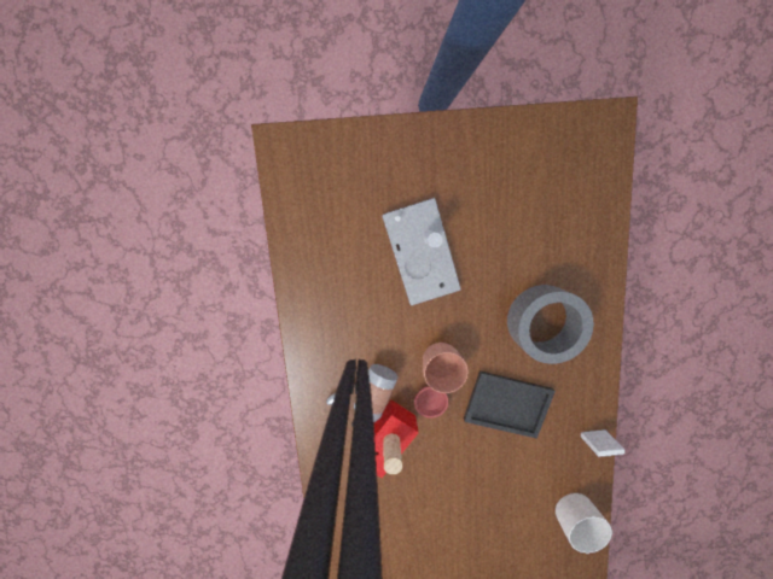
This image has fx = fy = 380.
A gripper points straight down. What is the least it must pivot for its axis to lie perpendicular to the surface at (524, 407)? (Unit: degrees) 0
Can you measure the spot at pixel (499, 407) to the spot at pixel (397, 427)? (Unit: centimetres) 17.1
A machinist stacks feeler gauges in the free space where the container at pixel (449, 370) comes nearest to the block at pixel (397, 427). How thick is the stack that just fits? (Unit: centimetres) 6.8
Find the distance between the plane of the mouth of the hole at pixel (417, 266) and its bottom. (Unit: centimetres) 0.5
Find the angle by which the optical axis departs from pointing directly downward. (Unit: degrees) 12
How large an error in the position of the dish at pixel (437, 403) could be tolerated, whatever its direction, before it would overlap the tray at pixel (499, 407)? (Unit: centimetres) 3.5
